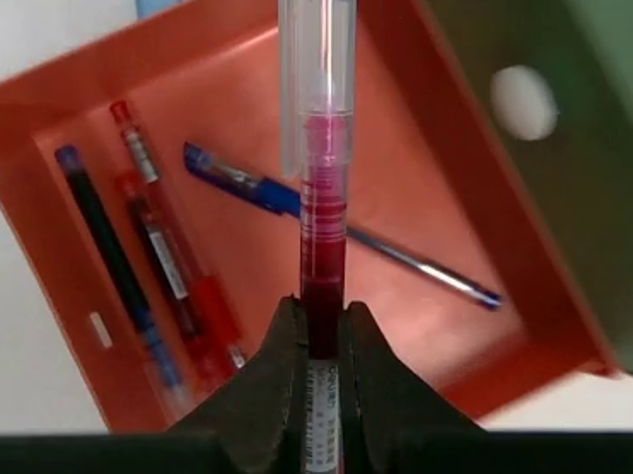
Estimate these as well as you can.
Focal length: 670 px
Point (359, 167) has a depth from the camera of 29 centimeters.
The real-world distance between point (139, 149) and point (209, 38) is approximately 6 centimeters.
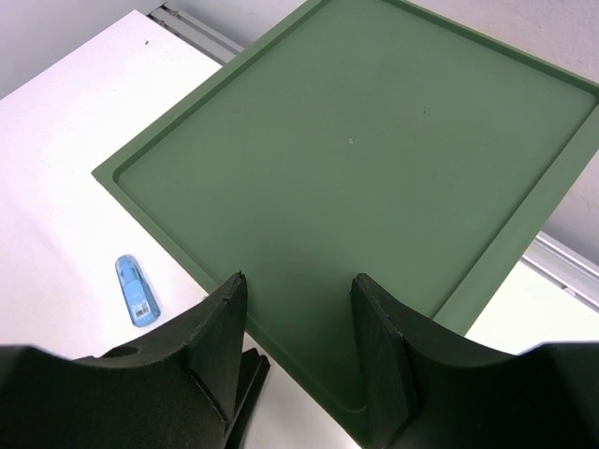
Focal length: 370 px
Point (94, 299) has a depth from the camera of 39 centimeters.
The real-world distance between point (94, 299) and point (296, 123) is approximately 33 centimeters.
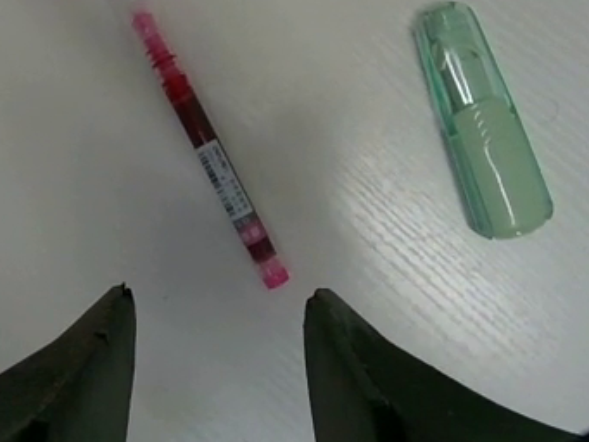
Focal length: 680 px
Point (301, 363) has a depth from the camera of 26 centimeters.
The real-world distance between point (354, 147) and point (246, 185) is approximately 4 centimeters.
